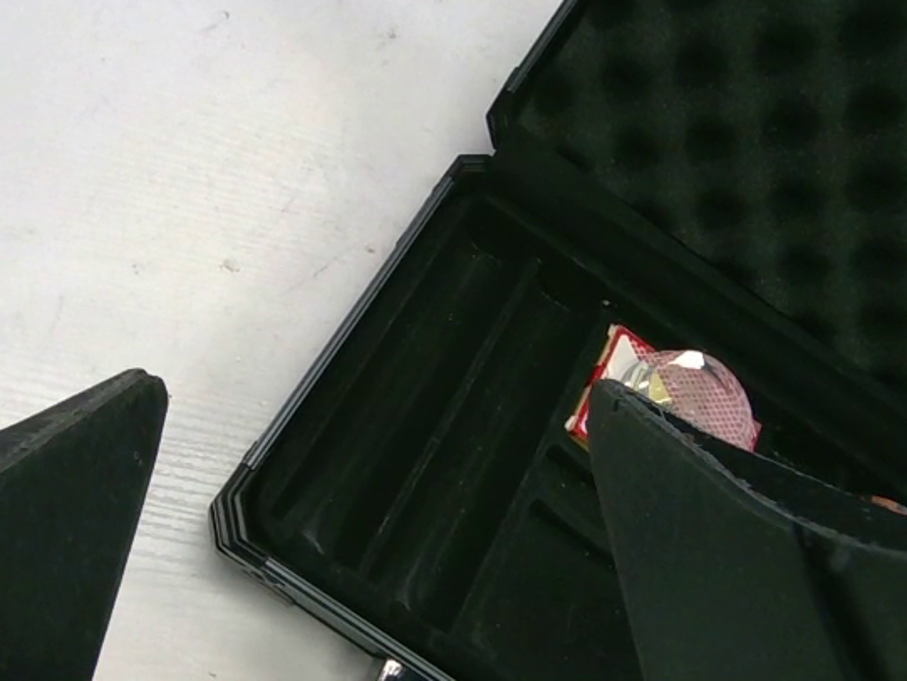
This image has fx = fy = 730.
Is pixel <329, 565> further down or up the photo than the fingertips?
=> Down.
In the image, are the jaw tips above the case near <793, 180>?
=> No.
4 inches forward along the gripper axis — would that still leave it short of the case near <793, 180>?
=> Yes.
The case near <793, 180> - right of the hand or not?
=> Yes.
